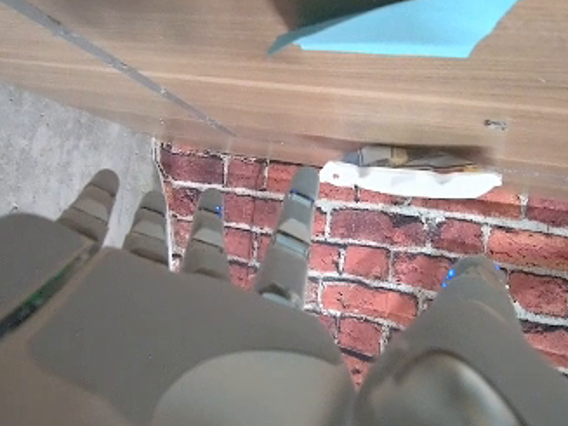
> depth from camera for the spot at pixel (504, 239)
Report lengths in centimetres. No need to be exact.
74
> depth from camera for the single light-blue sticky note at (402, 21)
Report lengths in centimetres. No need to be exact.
14
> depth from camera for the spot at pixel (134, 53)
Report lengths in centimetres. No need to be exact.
24
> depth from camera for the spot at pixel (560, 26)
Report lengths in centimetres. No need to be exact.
14
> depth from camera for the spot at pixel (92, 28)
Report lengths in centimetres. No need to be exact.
20
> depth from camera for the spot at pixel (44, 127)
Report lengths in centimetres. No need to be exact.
47
